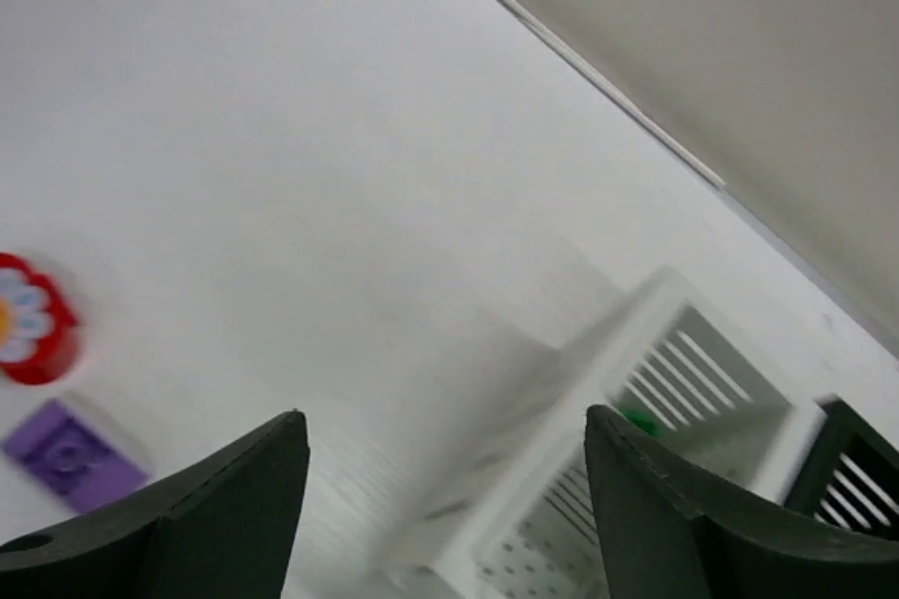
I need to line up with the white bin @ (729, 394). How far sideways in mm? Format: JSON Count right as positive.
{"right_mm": 143}
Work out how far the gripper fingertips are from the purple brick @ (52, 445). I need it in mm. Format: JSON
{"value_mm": 239}
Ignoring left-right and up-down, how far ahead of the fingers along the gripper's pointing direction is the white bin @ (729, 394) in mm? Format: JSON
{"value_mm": 107}
